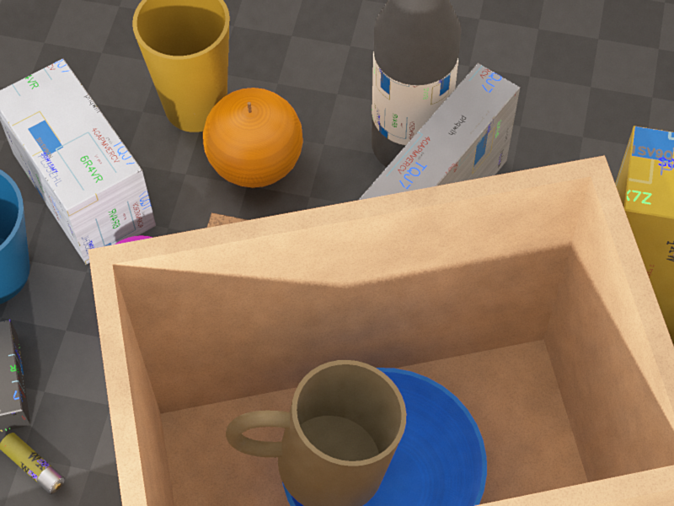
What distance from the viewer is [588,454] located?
900 mm

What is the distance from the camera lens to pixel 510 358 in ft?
3.150

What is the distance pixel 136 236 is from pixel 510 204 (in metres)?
0.309

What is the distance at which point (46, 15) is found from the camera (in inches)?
43.99

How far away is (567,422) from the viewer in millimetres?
936

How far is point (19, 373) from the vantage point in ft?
3.095

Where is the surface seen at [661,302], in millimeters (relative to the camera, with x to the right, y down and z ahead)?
(206, 31, 860)

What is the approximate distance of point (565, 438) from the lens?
3.052 ft

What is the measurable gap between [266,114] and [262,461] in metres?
0.251

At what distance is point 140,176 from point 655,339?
1.305 feet

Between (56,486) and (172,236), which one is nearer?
(172,236)

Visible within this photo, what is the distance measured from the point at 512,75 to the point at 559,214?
0.980ft

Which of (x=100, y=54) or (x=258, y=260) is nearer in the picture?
(x=258, y=260)

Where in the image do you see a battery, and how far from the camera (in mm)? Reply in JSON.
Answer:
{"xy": [32, 463], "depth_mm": 914}

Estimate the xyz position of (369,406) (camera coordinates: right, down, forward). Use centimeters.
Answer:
(2.1, 9.7, 86.4)

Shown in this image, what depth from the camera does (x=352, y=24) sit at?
1.110 metres

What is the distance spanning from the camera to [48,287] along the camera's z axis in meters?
0.995

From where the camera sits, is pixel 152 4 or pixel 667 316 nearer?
pixel 667 316

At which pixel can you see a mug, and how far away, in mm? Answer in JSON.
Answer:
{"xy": [336, 426], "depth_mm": 889}
